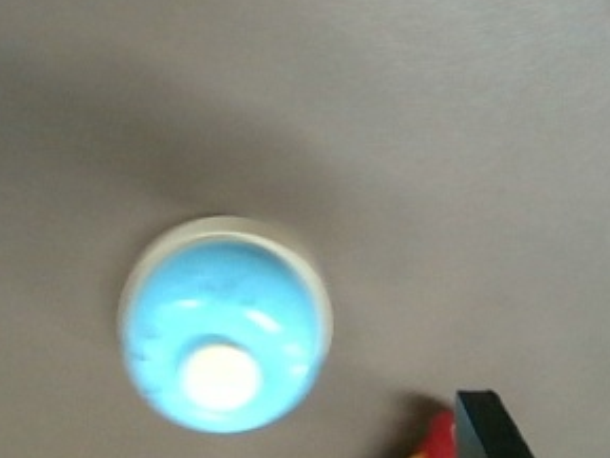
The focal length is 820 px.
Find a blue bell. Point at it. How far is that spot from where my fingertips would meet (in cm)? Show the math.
Where the fingertips would meet: at (214, 408), depth ≈ 16.4 cm
Blue bell: at (222, 326), depth ≈ 22.8 cm
Forward = object depth - fingertip depth = 22.8 - 16.4 = 6.4 cm
Right of the fingertips ≈ -0.2 cm
Down from the fingertips ≈ 0.0 cm
Straight-line distance = √(forward² + right² + down²) = √(6.4² + (-0.2)² + 0.0²) = 6.4 cm
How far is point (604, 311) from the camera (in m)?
0.27
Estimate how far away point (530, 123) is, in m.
0.25
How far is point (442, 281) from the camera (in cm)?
26.5
